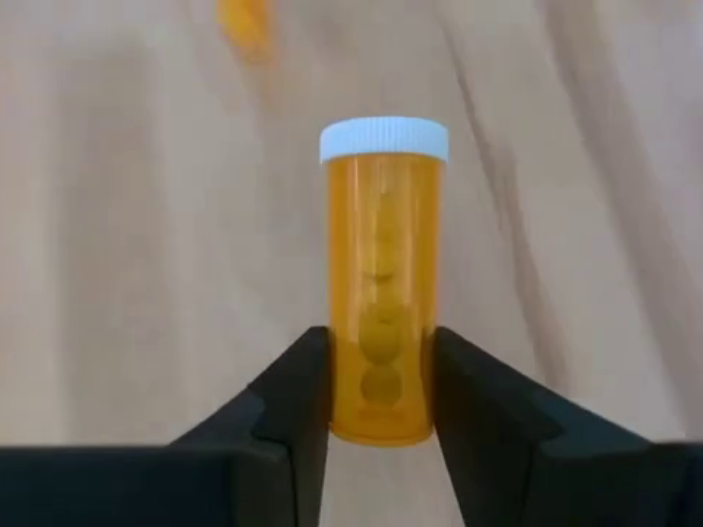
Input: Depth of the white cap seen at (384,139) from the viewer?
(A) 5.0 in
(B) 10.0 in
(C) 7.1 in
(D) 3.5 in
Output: (D) 3.5 in
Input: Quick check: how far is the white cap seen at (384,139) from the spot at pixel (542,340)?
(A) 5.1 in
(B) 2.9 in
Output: (A) 5.1 in
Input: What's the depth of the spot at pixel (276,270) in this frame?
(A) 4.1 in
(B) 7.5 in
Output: (B) 7.5 in
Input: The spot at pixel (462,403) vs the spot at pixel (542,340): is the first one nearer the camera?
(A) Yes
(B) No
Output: (A) Yes
